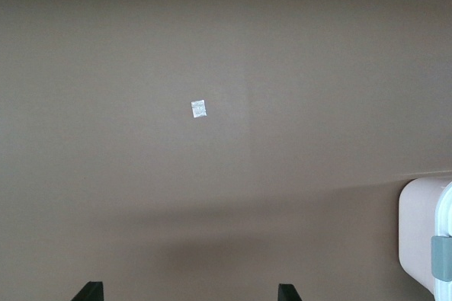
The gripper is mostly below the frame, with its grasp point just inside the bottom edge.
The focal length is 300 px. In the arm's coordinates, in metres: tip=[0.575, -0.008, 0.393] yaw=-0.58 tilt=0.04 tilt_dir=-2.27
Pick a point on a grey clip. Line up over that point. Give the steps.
Grey clip: at (440, 243)
Going straight down, the gripper lands at: (206, 185)
Error right in the image ≈ 0.338 m
Error up in the image ≈ -0.069 m
Image right, in the arm's axes = (cos(yaw), sin(yaw)) = (cos(-0.58), sin(-0.58)) = (0.836, -0.548)
Image up, in the arm's axes = (-sin(yaw), cos(yaw)) = (0.548, 0.836)
Move = error right * image right + error up * image up = 0.338 * (0.836, -0.548) + (-0.069) * (0.548, 0.836) = (0.245, -0.243) m
Goal = tip + move = (0.575, -0.008) + (0.245, -0.243) = (0.820, -0.251) m
Length of the move = sqrt(0.245^2 + (-0.243)^2) = 0.345 m
Lined up already (within 0.02 m)? 0.345 >= 0.02, so no
